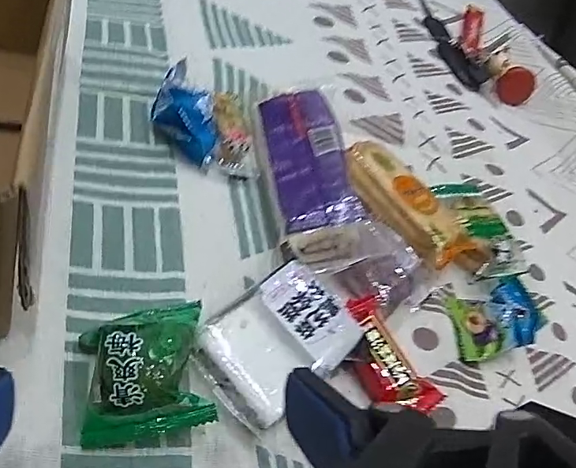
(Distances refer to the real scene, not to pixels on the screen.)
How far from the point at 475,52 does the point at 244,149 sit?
12.95 inches

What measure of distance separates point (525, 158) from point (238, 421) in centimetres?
36.7

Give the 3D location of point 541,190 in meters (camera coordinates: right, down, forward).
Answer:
(0.222, -0.036, 0.473)

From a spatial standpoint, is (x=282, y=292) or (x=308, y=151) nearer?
(x=282, y=292)

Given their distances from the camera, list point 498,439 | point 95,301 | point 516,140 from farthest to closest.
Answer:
1. point 516,140
2. point 95,301
3. point 498,439

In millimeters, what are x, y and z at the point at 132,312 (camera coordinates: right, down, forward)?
(-71, 36, 260)

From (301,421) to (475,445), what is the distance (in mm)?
52

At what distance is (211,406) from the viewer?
22.6 centimetres

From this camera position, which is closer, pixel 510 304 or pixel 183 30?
pixel 510 304

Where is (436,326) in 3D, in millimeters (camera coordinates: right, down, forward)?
(89, 53, 335)

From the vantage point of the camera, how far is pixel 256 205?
33.1 cm

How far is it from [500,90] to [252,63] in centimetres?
26.7

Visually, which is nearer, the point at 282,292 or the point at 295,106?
the point at 282,292

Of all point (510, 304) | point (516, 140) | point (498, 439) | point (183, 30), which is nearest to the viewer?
point (498, 439)

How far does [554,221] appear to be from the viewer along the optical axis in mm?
459

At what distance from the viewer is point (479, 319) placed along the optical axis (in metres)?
0.340

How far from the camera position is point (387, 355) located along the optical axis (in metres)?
0.290

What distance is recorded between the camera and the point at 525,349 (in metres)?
0.359

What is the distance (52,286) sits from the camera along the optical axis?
9.81 inches

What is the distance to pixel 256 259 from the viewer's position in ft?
1.008

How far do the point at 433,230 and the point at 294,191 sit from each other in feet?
0.292

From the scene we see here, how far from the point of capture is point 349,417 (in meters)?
0.115

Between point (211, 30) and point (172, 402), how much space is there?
29.2 cm
